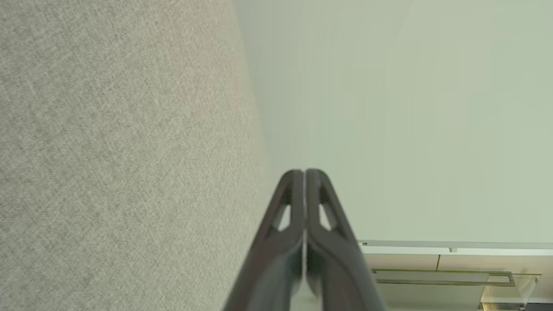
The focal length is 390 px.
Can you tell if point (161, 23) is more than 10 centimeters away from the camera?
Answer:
Yes.
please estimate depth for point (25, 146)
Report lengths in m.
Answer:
0.137 meters.
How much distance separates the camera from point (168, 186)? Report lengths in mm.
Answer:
220 millimeters.
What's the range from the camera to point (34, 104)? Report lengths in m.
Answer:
0.139 meters.
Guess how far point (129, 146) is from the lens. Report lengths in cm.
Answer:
18.7 centimeters.
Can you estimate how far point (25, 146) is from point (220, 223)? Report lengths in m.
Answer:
0.172 meters.
